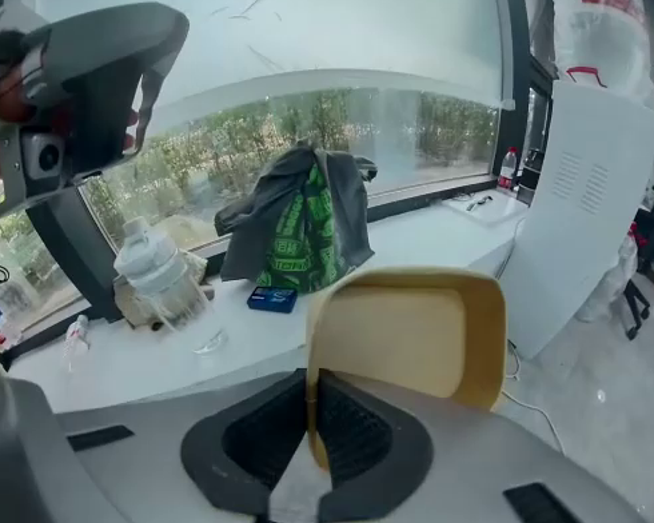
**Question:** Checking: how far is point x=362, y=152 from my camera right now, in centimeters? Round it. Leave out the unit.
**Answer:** 59

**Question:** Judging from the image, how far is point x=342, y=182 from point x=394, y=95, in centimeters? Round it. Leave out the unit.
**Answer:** 44

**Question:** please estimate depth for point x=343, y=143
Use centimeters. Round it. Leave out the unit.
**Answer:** 55

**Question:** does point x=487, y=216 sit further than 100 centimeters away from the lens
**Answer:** No

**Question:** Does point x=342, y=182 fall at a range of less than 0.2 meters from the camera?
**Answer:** No

